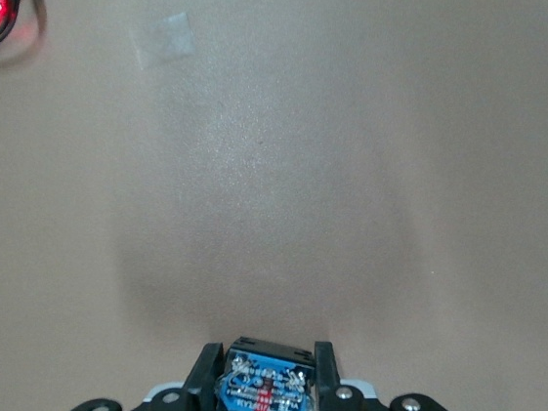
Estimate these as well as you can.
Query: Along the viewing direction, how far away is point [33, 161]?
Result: As far as I can tell, point [33, 161] is 18.9 centimeters from the camera.
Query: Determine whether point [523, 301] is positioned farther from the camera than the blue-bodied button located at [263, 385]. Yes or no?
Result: yes
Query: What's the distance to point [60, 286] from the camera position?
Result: From the viewpoint of this photo, point [60, 286] is 17.7 centimeters away.
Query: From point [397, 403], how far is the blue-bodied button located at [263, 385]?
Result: The straight-line distance between point [397, 403] and the blue-bodied button located at [263, 385] is 5.1 centimeters.
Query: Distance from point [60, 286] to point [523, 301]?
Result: A straight line from point [523, 301] to point [60, 286] would be 21.0 centimeters long.
